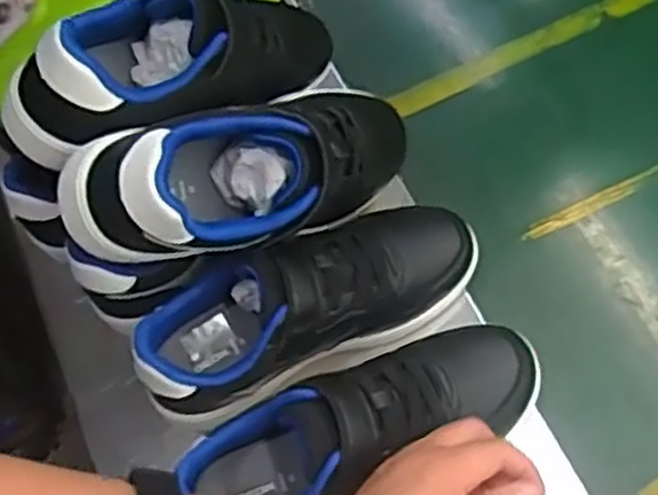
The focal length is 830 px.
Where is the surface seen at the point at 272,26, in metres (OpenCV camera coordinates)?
(-0.035, -0.143, 0.545)

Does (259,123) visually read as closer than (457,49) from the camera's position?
Yes

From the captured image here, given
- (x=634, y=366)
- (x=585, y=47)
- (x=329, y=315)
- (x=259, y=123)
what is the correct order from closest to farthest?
(x=259, y=123)
(x=329, y=315)
(x=634, y=366)
(x=585, y=47)

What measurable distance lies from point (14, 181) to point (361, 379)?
10.13 inches

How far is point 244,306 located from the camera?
53.1 centimetres

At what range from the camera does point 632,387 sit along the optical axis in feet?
1.767

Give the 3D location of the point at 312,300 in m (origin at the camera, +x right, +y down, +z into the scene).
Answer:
(-0.009, 0.031, 0.485)

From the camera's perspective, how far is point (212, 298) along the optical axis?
0.522 meters

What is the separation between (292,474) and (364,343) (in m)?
0.097

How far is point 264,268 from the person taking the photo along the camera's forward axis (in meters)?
0.497

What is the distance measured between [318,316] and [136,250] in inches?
4.27

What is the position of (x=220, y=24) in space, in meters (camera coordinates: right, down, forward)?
(-0.061, -0.127, 0.482)

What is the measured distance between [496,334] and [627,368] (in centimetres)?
11.0

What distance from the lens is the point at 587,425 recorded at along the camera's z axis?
53.1cm

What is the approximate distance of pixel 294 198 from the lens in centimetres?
44.7

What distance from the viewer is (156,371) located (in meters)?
0.478

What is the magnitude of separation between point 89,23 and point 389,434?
283 millimetres

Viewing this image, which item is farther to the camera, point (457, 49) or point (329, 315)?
point (457, 49)

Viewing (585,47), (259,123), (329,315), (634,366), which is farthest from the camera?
(585,47)

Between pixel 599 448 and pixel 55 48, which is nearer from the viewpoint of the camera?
pixel 55 48

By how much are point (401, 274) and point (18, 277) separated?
1040 millimetres

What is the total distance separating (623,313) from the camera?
56.2 centimetres

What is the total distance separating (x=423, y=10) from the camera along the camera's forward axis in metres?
0.695
